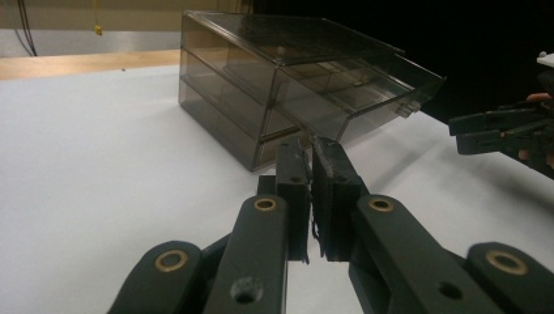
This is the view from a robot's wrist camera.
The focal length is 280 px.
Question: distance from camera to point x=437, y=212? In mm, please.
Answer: 291 mm

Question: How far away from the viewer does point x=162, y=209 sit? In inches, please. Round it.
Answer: 8 in

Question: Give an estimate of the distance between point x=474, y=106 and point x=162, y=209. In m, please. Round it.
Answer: 1.13 m

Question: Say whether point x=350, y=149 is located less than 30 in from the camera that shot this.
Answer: yes

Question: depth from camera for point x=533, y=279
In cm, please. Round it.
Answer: 5 cm

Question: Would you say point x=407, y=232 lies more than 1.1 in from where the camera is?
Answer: yes

